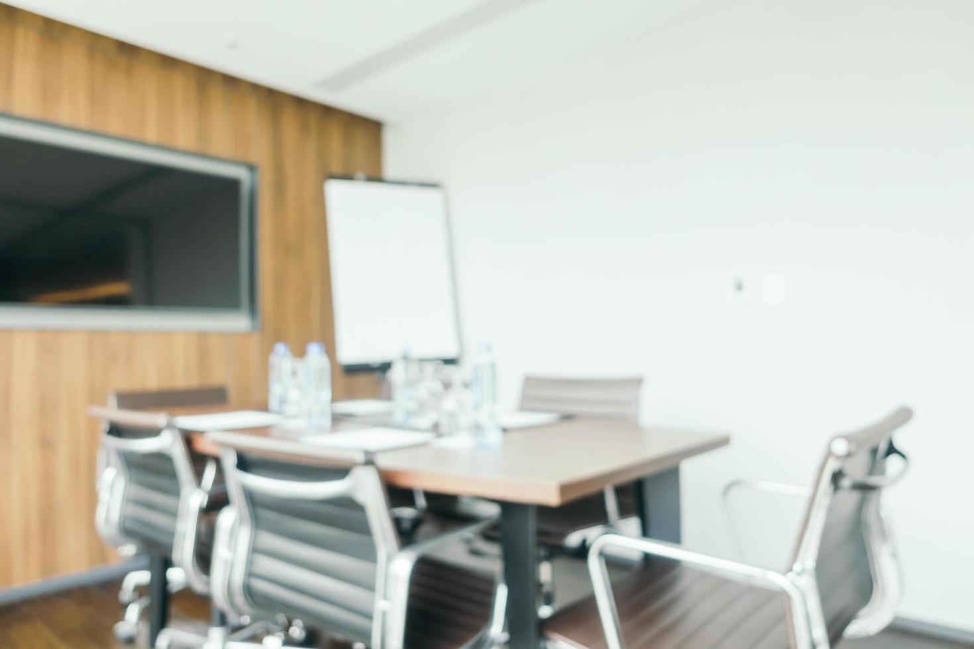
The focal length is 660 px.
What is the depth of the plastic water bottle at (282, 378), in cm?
285.2
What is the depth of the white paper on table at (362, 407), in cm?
291.8
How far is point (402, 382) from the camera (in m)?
2.502
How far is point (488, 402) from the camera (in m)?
1.952
